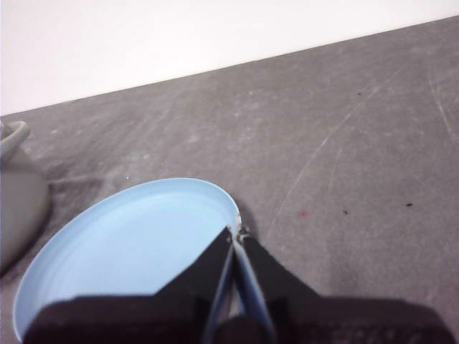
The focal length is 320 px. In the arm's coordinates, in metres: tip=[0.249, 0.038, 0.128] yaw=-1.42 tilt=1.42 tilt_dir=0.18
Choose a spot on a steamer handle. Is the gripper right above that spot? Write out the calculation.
Steamer handle: at (14, 135)
Where the gripper would land: below the image
Gap right in the image ≈ -0.211 m
Gap up in the image ≈ 0.182 m
Image right, in the arm's axes = (cos(yaw), sin(yaw)) = (cos(-1.42), sin(-1.42)) = (0.150, -0.989)
Image up, in the arm's axes = (-sin(yaw), cos(yaw)) = (0.989, 0.150)
Move = gap right · image right + gap up · image up = -0.211 · (0.150, -0.989) + 0.182 · (0.989, 0.150) = (0.148, 0.236) m
Target = tip + move = (0.249, 0.038) + (0.148, 0.236) = (0.397, 0.274) m
Length of the move = √(0.148² + 0.236²) = 0.279 m
Lined up (within 0.02 m)? 0.279 ≥ 0.02, so no
